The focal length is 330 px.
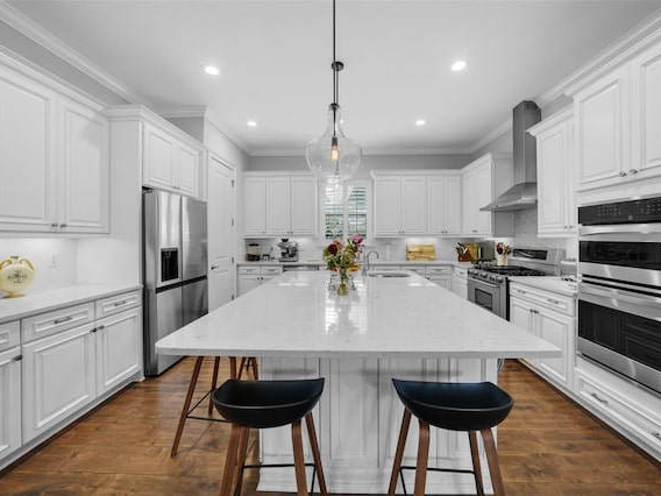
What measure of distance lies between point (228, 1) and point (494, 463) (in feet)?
9.66

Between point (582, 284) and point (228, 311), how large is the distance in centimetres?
242

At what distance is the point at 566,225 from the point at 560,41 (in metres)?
1.53

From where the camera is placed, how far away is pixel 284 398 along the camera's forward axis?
134cm

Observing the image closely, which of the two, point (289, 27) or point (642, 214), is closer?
point (642, 214)

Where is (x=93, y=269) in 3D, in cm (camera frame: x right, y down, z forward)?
(-216, 20, 304)

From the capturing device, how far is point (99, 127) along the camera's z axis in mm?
2898

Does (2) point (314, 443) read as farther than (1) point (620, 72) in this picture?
No

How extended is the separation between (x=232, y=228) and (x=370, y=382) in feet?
13.2

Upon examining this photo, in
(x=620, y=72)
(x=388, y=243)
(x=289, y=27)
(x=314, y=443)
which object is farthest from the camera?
(x=388, y=243)

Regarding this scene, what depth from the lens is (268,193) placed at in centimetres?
574

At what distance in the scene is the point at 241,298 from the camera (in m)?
2.17

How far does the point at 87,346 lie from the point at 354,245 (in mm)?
2066

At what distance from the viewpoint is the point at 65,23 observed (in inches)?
97.5

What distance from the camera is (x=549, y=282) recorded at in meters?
3.07

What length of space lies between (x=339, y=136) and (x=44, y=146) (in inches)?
82.3

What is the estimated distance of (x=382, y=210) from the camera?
18.4 ft

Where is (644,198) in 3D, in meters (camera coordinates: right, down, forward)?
(1.79, -0.28, 1.91)

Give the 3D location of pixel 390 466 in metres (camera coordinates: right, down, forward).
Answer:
(0.30, 1.08, 1.66)

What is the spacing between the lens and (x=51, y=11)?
7.69ft

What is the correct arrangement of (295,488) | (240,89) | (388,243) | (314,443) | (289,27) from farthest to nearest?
(388,243)
(240,89)
(289,27)
(295,488)
(314,443)

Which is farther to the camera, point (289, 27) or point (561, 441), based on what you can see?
point (289, 27)

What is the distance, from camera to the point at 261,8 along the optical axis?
2.32 metres
